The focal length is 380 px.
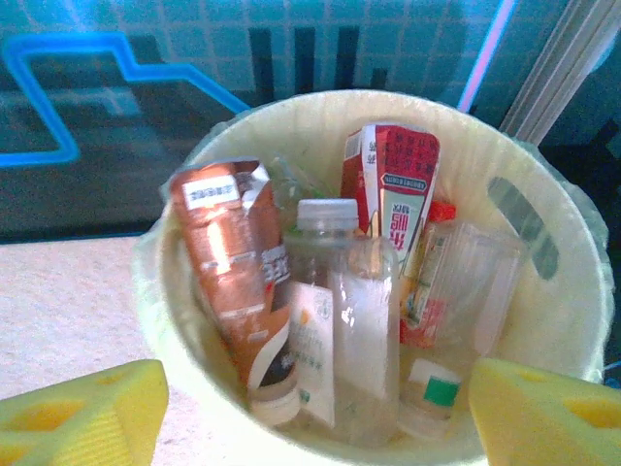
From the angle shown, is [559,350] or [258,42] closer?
[559,350]

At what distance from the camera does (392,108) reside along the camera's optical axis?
30.1cm

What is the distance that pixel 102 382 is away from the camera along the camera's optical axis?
3.02 inches

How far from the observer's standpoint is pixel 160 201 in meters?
0.538

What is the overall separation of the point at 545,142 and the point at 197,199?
0.432 meters

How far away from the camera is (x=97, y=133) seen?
43.3 cm

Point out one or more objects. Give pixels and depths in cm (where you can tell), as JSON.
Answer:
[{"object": "plastic bottles", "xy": [342, 320]}, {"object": "bin", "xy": [572, 291], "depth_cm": 22.1}]

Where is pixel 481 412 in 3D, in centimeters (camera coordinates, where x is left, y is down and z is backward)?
(-4.0, 4.1, -8.9)

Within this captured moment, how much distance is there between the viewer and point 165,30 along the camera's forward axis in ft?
1.143

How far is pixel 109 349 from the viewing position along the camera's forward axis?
0.476 metres

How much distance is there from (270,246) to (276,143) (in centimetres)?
12.1

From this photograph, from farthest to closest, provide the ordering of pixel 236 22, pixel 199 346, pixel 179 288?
1. pixel 236 22
2. pixel 179 288
3. pixel 199 346

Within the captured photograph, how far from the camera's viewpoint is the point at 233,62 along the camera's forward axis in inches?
15.00

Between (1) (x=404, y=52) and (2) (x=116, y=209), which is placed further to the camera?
(2) (x=116, y=209)

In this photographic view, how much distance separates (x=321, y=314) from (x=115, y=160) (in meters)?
0.376

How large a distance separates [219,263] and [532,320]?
0.204 meters

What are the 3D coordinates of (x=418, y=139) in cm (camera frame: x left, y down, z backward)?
(-7.7, -7.0, -27.4)

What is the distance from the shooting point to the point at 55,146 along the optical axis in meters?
0.440
